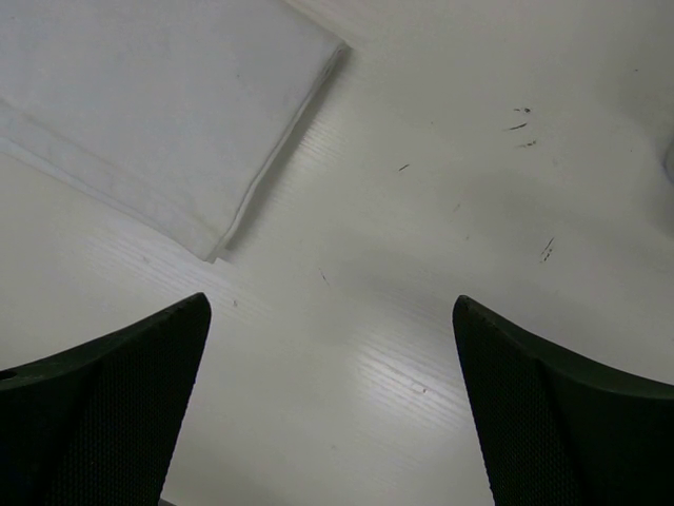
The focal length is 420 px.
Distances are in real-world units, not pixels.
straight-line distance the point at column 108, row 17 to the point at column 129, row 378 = 283 mm
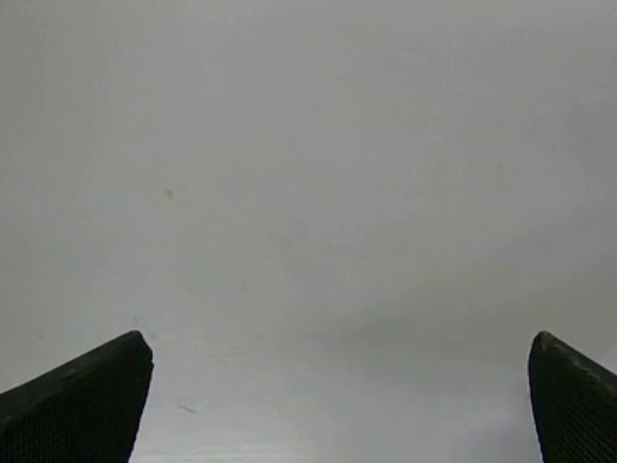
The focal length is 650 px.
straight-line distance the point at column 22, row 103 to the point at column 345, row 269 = 298 mm
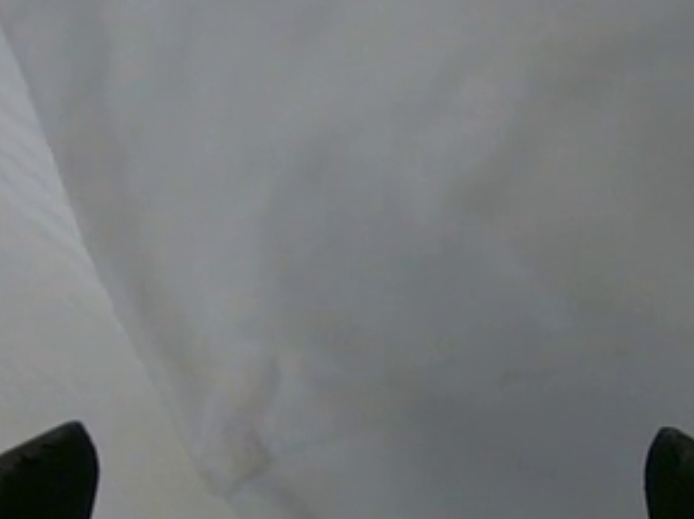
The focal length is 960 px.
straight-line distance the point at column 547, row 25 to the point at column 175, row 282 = 113 mm
